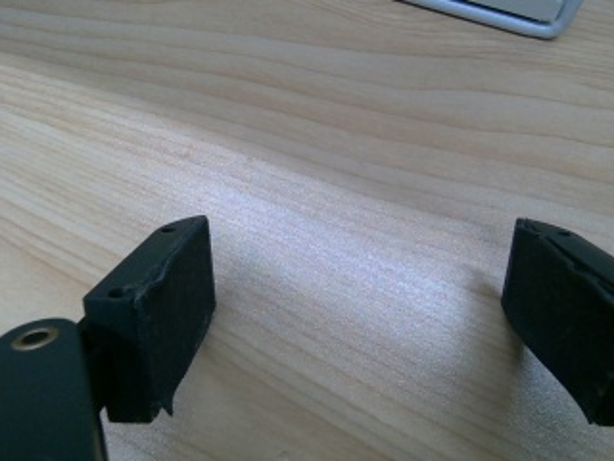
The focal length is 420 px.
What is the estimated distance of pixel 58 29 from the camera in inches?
6.15

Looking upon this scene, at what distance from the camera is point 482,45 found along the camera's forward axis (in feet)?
0.480

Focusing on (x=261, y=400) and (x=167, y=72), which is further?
(x=167, y=72)

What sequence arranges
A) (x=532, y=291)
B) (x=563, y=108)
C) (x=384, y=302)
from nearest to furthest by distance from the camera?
(x=532, y=291), (x=384, y=302), (x=563, y=108)

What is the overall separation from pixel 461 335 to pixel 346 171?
0.055m

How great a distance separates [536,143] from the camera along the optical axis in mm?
125

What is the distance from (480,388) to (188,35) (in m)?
0.147

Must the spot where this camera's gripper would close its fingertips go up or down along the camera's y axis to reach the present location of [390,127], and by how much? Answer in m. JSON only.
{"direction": "up", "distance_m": 0.039}

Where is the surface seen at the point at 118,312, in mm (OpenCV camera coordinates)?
(-28, 12, 63)

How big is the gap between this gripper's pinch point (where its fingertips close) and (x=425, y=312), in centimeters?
2.3

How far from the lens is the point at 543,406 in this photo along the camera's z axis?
9.0 cm

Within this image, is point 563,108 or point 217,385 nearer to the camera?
point 217,385

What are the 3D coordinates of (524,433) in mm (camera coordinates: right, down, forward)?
(47, 44, 88)

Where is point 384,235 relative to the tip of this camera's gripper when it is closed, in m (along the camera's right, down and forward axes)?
(0.007, -0.005, 0.000)

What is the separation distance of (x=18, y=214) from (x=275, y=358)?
0.084 meters

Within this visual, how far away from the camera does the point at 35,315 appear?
10.5 cm

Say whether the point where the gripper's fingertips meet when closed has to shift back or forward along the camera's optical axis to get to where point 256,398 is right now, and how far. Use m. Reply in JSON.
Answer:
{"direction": "back", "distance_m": 0.018}

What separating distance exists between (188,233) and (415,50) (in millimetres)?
109

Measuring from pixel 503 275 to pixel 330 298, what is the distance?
0.045 meters

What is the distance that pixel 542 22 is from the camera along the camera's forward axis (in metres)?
0.143

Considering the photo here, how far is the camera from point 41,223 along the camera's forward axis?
118 millimetres

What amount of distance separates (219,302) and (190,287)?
1.01 inches

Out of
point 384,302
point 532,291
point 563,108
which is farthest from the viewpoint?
point 563,108

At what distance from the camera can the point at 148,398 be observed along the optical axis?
67 millimetres

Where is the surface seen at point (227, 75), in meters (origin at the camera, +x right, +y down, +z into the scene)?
(-0.027, -0.052, 0.142)

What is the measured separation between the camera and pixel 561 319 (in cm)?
7.1

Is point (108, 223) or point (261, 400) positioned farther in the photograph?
point (108, 223)
